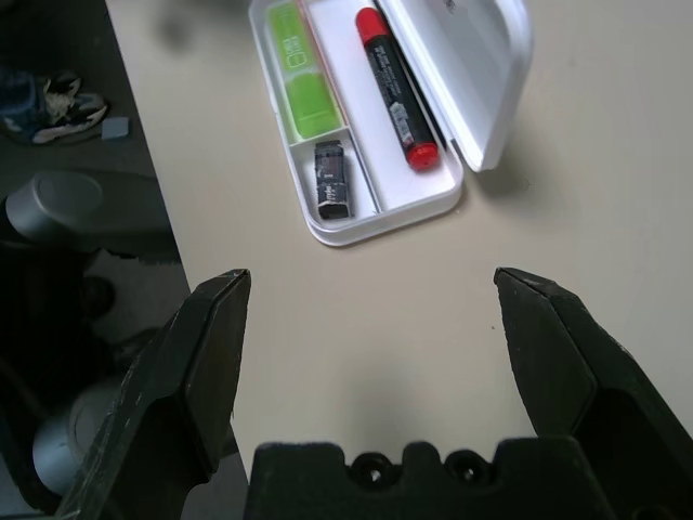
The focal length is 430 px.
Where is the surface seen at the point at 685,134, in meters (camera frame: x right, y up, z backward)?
(0.179, 0.065, -0.217)

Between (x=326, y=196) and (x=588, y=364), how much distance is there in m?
0.16

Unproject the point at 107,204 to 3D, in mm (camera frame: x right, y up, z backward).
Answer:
(-239, 58, -437)

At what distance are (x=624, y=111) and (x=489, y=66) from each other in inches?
3.87

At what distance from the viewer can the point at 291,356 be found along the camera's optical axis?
0.683 feet

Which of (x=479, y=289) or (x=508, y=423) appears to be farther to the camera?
(x=479, y=289)

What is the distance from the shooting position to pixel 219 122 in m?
0.27

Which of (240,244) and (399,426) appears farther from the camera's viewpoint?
(240,244)

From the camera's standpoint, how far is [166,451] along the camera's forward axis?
0.246 ft

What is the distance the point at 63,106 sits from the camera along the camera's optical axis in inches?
50.52

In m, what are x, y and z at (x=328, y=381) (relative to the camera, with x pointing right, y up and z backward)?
(-0.005, -0.057, -0.201)

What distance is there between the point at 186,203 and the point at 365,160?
0.357 ft

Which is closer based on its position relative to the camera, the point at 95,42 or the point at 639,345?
the point at 639,345

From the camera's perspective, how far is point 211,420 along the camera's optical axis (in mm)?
87

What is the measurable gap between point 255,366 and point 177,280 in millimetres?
961

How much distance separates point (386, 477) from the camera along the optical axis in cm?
6.1

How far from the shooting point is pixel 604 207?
0.21 m

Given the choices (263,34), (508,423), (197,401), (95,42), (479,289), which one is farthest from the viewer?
(95,42)

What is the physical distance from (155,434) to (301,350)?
0.14 meters

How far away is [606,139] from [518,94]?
0.10 metres

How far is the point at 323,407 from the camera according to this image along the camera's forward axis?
0.20m

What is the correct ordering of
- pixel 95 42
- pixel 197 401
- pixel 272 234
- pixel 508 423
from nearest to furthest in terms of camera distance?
pixel 197 401 < pixel 508 423 < pixel 272 234 < pixel 95 42

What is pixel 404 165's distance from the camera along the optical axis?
23.6cm
